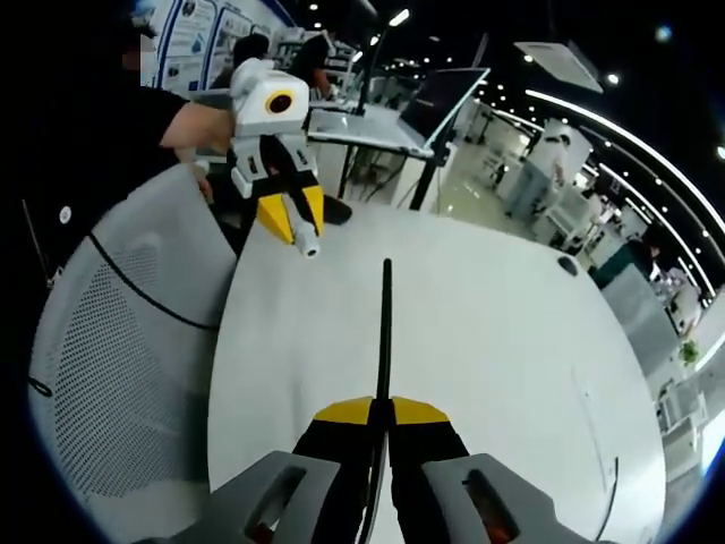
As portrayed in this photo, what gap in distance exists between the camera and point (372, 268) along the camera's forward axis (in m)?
0.384

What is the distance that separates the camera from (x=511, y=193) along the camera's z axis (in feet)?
9.044

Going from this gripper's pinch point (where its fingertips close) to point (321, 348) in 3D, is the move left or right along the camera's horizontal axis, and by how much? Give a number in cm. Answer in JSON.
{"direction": "left", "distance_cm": 6.2}

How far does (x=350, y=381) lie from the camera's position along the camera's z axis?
0.247m

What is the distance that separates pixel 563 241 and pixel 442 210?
5.185 feet

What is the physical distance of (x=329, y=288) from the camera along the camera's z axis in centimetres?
33.2

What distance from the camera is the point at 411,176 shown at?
5.740ft

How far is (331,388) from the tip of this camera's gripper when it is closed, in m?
0.131

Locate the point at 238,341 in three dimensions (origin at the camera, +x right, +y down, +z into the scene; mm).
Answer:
(-152, 69, 240)

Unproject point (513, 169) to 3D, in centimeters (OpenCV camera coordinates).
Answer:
(224.9, -176.7, 301.1)

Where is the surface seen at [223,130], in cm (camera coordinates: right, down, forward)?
(-18.6, -19.1, 21.7)

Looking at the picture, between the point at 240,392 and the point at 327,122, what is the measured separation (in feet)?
1.882

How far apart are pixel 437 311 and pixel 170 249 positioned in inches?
14.58

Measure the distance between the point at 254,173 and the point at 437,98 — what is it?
0.519m

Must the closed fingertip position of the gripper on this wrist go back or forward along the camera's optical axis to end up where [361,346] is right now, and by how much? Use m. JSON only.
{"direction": "forward", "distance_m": 0.157}

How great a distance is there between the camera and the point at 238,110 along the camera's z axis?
0.158 metres

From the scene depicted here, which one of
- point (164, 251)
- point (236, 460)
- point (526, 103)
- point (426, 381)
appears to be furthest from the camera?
point (526, 103)

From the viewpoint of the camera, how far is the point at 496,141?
13.561 ft

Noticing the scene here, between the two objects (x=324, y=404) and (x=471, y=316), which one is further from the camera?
(x=471, y=316)

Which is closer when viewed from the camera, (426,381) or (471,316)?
(426,381)

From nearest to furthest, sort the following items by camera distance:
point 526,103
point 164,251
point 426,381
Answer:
point 164,251 → point 426,381 → point 526,103

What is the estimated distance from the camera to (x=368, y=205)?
1.721 ft

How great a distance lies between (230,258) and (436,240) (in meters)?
0.399

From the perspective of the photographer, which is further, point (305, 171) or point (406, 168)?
point (406, 168)

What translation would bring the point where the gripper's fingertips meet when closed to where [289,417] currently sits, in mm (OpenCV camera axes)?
(-85, 73, 76)

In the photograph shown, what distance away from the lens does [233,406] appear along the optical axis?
0.624 ft

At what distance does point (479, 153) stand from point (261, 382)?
5453 mm
